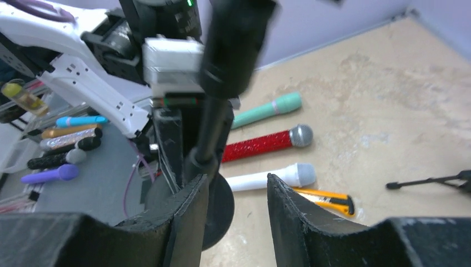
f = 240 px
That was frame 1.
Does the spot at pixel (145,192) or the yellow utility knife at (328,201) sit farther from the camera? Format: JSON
{"estimate": "spot at pixel (145,192)"}
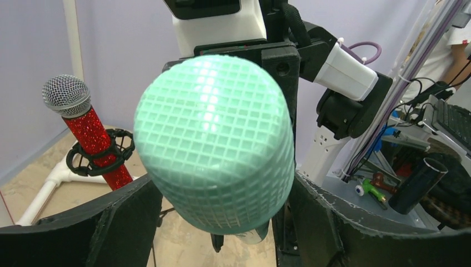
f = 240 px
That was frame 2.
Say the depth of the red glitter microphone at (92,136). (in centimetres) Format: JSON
{"estimate_cm": 34}
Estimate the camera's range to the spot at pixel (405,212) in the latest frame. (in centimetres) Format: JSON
{"estimate_cm": 83}
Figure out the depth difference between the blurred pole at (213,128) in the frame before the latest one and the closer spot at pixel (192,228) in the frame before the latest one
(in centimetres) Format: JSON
{"estimate_cm": 6}
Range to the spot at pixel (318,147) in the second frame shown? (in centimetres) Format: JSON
{"estimate_cm": 54}
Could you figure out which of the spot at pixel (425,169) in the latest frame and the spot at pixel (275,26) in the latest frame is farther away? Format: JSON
{"estimate": "spot at pixel (425,169) in the latest frame"}
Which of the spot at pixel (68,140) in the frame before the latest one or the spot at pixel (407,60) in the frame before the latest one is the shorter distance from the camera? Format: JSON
{"estimate": "spot at pixel (407,60) in the frame before the latest one"}
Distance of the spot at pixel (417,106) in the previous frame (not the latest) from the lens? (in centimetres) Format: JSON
{"estimate_cm": 52}
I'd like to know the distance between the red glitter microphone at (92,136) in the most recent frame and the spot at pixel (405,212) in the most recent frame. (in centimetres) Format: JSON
{"estimate_cm": 97}
